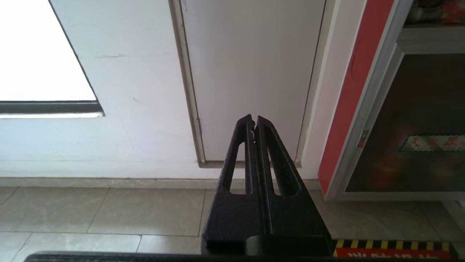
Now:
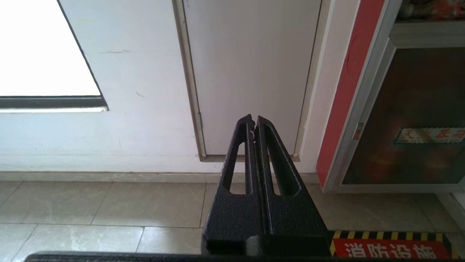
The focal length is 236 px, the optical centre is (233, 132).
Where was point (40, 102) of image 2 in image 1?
[35, 107]
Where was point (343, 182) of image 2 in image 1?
[347, 190]
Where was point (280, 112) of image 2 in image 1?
[281, 118]
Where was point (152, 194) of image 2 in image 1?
[150, 201]
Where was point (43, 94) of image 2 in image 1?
[38, 98]
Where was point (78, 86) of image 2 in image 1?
[73, 91]
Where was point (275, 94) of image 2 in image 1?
[276, 99]
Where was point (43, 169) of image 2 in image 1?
[38, 175]
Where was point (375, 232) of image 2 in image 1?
[379, 241]
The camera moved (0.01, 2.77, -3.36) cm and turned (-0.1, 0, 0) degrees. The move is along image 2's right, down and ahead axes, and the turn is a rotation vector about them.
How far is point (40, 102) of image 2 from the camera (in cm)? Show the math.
In image 1: (35, 107)
Lens distortion: small
With the camera's turn undone = (35, 107) rotated by (0.1, 0, 0) degrees = (35, 107)
Shift in x = 35 - 40 = -5 px, too small to triangulate
Depth by eye ≈ 118.2 cm
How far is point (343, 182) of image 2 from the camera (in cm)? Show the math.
In image 1: (347, 190)
Lens distortion: small
With the camera's turn undone = (347, 190) rotated by (0.1, 0, 0) degrees = (347, 190)
Shift in y = 190 - 182 = 8 px, too small to triangulate
Depth by eye ≈ 114.1 cm
